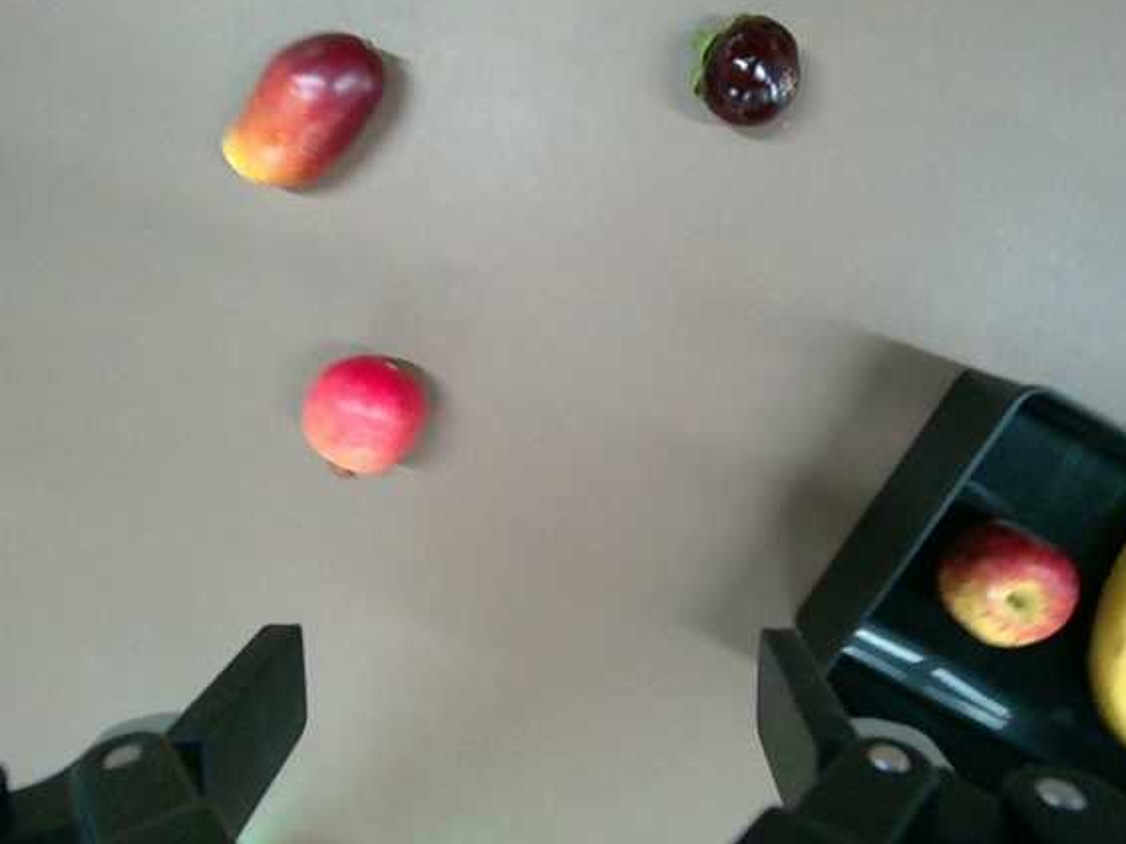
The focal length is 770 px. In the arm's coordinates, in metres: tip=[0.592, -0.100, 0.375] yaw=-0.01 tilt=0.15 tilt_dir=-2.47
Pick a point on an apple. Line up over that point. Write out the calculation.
Apple: at (1007, 586)
Going straight down, the gripper lands at: (629, 365)
Offset right in the picture: about 0.235 m
Offset up in the picture: about -0.125 m
Picture right, in the arm's axes = (cos(yaw), sin(yaw)) = (cos(-0.01), sin(-0.01)) = (1.000, -0.010)
Picture up, in the arm's axes = (-sin(yaw), cos(yaw)) = (0.010, 1.000)
Move = offset right * picture right + offset up * picture up = 0.235 * (1.000, -0.010) + (-0.125) * (0.010, 1.000) = (0.234, -0.127) m
Goal = tip + move = (0.592, -0.100) + (0.234, -0.127) = (0.826, -0.227) m
Length of the move = sqrt(0.234^2 + (-0.127)^2) = 0.266 m
Already lined up (within 0.02 m)? 0.266 >= 0.02, so no
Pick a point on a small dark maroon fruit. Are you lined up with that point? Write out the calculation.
Small dark maroon fruit: at (747, 74)
Going straight down, the gripper lands at: (629, 365)
Offset right in the picture: about 0.072 m
Offset up in the picture: about 0.180 m
Picture right, in the arm's axes = (cos(yaw), sin(yaw)) = (cos(-0.01), sin(-0.01)) = (1.000, -0.010)
Picture up, in the arm's axes = (-sin(yaw), cos(yaw)) = (0.010, 1.000)
Move = offset right * picture right + offset up * picture up = 0.072 * (1.000, -0.010) + 0.180 * (0.010, 1.000) = (0.074, 0.179) m
Goal = tip + move = (0.592, -0.100) + (0.074, 0.179) = (0.666, 0.079) m
Length of the move = sqrt(0.074^2 + 0.179^2) = 0.194 m
Lined up (within 0.02 m)? 0.194 >= 0.02, so no
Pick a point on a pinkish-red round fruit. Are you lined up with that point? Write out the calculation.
Pinkish-red round fruit: at (367, 403)
Going straight down, the gripper lands at: (629, 365)
Offset right in the picture: about -0.166 m
Offset up in the picture: about -0.014 m
Picture right, in the arm's axes = (cos(yaw), sin(yaw)) = (cos(-0.01), sin(-0.01)) = (1.000, -0.010)
Picture up, in the arm's axes = (-sin(yaw), cos(yaw)) = (0.010, 1.000)
Move = offset right * picture right + offset up * picture up = -0.166 * (1.000, -0.010) + (-0.014) * (0.010, 1.000) = (-0.166, -0.012) m
Goal = tip + move = (0.592, -0.100) + (-0.166, -0.012) = (0.426, -0.112) m
Length of the move = sqrt((-0.166)^2 + (-0.012)^2) = 0.166 m
Lined up (within 0.02 m)? 0.166 >= 0.02, so no
